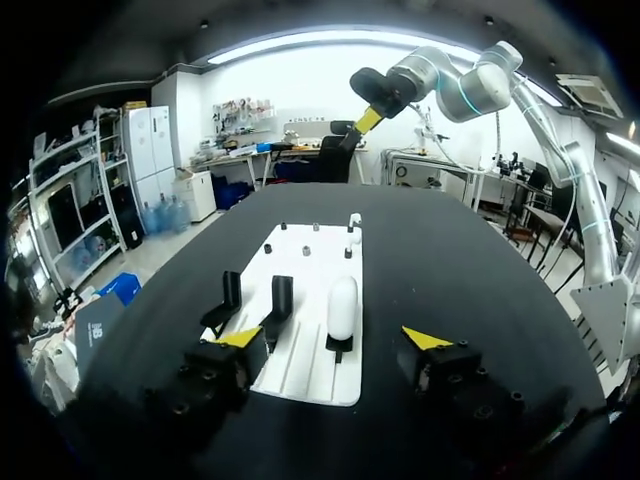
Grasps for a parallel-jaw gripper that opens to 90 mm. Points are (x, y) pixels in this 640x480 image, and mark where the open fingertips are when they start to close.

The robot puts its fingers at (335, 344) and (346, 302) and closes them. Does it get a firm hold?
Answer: No

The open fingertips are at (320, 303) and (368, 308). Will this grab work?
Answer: Yes

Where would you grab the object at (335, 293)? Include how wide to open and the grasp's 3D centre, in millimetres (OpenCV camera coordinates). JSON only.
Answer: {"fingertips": [[314, 319], [368, 324]], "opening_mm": 45, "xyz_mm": [5, 58, 167]}

